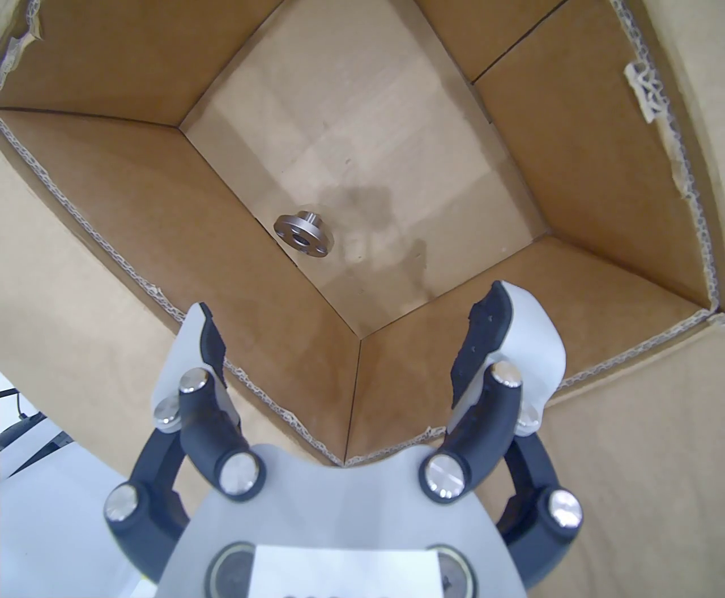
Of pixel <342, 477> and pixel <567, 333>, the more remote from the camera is pixel <567, 333>.
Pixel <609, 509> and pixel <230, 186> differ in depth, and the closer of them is pixel <609, 509>.
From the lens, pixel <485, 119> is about 216 millimetres away.
